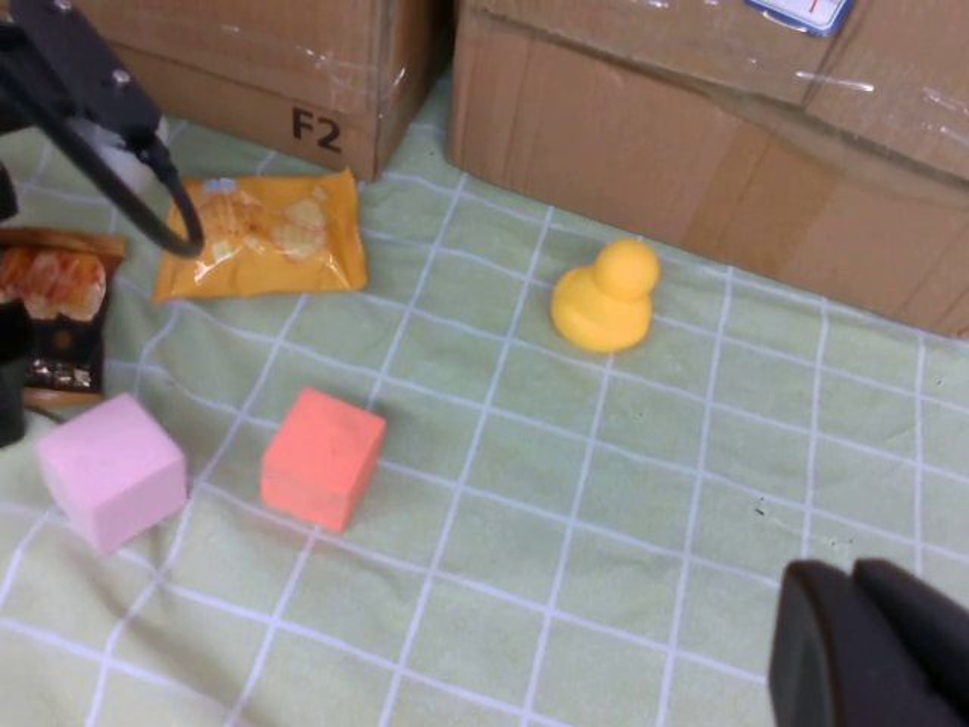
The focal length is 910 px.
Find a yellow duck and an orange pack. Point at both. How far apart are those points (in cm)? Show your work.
Yellow duck: pixel (600, 299), depth ≈ 41.2 cm
Orange pack: pixel (280, 234), depth ≈ 40.7 cm
Gap across the image ≈ 14.5 cm
Depth gap = 41.2 - 40.7 = 0.5 cm
Straight-line distance = √(gap across the image² + depth gap²) = √(14.5² + 0.5²) = 14.5 cm
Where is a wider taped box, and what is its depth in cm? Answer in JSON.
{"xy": [795, 158], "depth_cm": 40.3}
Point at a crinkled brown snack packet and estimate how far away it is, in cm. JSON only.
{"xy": [58, 271], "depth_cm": 39.4}
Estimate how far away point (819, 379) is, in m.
0.44
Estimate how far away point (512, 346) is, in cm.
42.1
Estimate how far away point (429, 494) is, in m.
0.37
